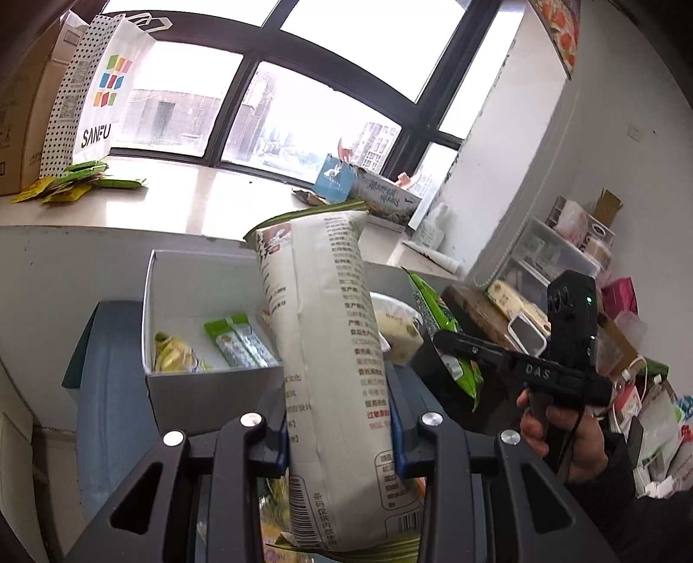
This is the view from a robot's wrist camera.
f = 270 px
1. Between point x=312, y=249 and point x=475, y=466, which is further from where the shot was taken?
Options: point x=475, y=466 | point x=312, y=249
point x=312, y=249
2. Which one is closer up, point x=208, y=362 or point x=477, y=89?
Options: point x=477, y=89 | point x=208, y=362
point x=208, y=362
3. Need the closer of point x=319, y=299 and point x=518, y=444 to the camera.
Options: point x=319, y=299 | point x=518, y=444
point x=518, y=444
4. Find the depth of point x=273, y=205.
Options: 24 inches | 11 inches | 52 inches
24 inches
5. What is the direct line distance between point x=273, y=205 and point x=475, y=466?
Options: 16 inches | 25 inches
25 inches
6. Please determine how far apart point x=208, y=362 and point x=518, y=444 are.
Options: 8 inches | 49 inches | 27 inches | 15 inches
15 inches
